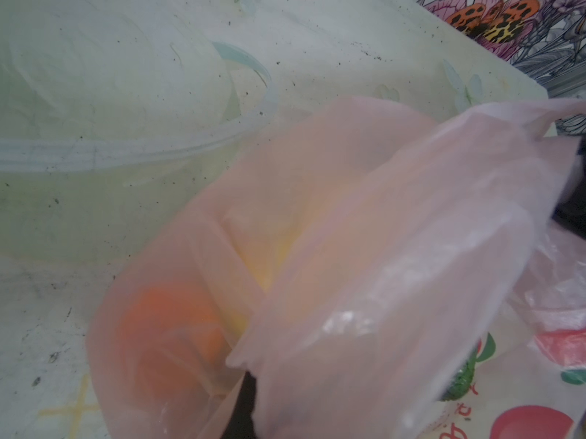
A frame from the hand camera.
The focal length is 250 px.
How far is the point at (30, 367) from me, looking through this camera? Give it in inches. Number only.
4.5
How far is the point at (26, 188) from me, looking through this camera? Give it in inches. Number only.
4.9
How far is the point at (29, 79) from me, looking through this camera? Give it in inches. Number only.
5.2
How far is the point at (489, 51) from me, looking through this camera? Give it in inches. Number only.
20.0
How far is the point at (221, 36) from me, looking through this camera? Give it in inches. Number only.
8.1
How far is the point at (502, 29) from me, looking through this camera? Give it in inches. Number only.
18.0
